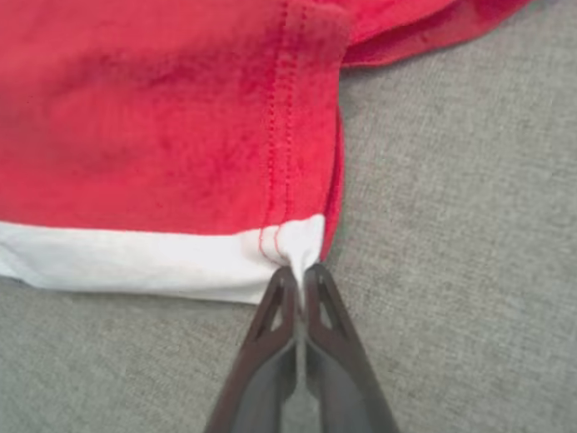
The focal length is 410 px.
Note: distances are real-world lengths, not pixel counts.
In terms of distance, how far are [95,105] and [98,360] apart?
78mm

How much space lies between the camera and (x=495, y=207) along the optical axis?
114 mm

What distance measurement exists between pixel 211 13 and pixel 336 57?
0.04m

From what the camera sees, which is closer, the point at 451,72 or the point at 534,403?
the point at 534,403

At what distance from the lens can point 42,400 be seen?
128 mm

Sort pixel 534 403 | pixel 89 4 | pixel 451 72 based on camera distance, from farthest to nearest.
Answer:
pixel 451 72 → pixel 89 4 → pixel 534 403

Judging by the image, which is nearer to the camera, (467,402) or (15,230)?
(467,402)

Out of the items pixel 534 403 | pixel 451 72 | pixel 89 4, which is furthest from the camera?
pixel 451 72

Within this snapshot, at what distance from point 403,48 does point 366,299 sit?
0.08 m

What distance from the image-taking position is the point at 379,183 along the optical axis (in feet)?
0.41

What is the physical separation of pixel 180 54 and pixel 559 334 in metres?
0.12

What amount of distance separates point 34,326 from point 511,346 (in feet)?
0.49

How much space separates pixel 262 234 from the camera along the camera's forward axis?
11.6 cm

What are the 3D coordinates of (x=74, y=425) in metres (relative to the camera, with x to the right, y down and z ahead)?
(-0.067, 0.065, 0.122)

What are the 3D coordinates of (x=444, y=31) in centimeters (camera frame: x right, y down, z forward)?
(5.0, -6.0, 13.6)

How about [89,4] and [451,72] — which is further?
[451,72]

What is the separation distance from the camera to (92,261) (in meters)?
0.12

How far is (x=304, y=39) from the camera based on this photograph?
0.368 ft

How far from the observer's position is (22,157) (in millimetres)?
123

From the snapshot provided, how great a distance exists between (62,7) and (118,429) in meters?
0.12

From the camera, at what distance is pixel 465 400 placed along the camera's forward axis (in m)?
0.10

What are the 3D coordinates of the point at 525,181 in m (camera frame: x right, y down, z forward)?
(0.066, -0.010, 0.115)

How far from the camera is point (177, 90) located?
116 mm
